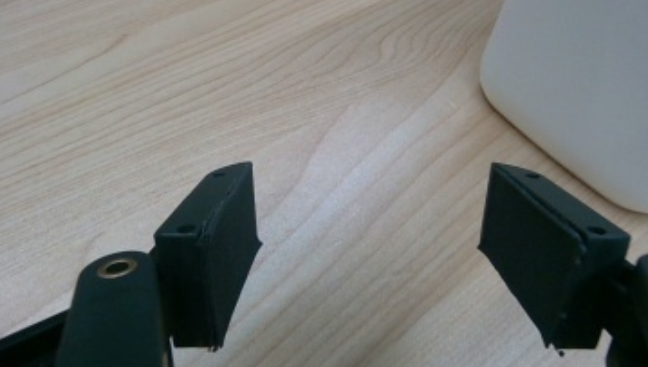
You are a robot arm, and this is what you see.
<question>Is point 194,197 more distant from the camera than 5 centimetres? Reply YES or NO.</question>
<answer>YES</answer>
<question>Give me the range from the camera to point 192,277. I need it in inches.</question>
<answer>Estimated at 2.9 inches.</answer>
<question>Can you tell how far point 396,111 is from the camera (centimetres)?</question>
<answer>The camera is 17.2 centimetres from point 396,111.</answer>
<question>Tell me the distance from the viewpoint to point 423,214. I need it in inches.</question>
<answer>Close to 5.7 inches.</answer>
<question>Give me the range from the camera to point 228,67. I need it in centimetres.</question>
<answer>18.1 centimetres, roughly.</answer>
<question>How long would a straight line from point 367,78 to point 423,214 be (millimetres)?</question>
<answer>73 millimetres</answer>
